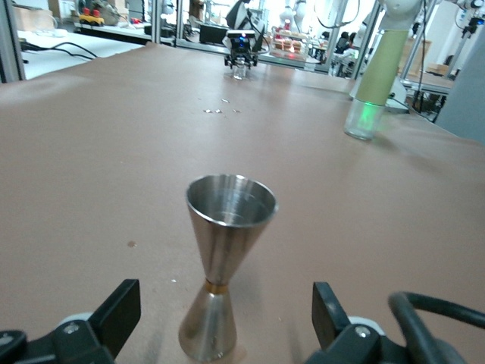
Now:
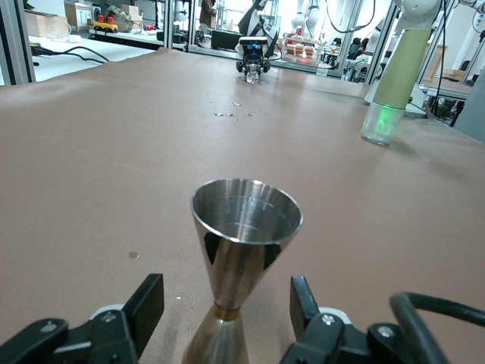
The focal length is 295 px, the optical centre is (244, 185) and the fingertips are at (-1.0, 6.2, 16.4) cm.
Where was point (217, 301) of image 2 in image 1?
[208, 277]
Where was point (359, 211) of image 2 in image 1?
[341, 203]
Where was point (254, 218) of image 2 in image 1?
[238, 207]
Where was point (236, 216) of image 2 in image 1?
[223, 206]
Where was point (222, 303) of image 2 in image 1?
[212, 279]
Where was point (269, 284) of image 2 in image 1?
[254, 267]
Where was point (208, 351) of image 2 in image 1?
[201, 321]
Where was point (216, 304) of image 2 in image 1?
[207, 280]
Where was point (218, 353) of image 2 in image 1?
[210, 322]
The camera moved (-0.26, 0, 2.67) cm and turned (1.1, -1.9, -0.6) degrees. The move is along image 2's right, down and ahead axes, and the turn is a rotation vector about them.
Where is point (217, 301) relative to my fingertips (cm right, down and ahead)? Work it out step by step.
Match in image 1: (208, 277)
Lens distortion: small
Corrected for the turn = (208, 277) rotated by (-1.1, 1.9, 0.6) degrees = (217, 283)
Shift in y = 283 − 301 = -18 px
Pixels from centre = 283 − 185 = 98 px
Depth = (focal length × move down − pixels from centre × move ahead) / shift = (295 × 0 − 98 × 2.67) / (-18) = (0 − 261.66) / (-18) = -261.66 / (-18) = 14.5 cm
Right of the camera = (x − centre x) × depth / focal length = (217 − 244) × 14.5 / 295 = -1.3 cm
Down from the camera = (y − centre y) × depth / focal length = (301 − 185) × 14.5 / 295 = 5.7 cm
Offset = (right, down, depth) − fingertips = (-1.3, 5.7, 14.5) − (-1.0, 6.2, 16.4) = (-0.3, -0.5, -1.9) cm
Between the fingers? yes
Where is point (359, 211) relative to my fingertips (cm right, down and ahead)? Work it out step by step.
Match in image 1: (341, 203)
Lens distortion: small
Corrected for the turn = (341, 203) rotated by (-1.1, 1.9, 0.6) degrees = (352, 210)
Shift in x = 352 − 359 = -7 px, too small to triangulate
Depth by eye ≈ 37.9 cm
Right of the camera = (x − centre x) × depth / focal length = (359 − 244) × 37.9 / 295 = 14.8 cm
Down from the camera = (y − centre y) × depth / focal length = (211 − 185) × 37.9 / 295 = 3.3 cm
Offset = (right, down, depth) − fingertips = (14.8, 3.3, 37.9) − (-1.0, 6.2, 16.4) = (15.8, -2.9, 21.5) cm
Between the fingers? no
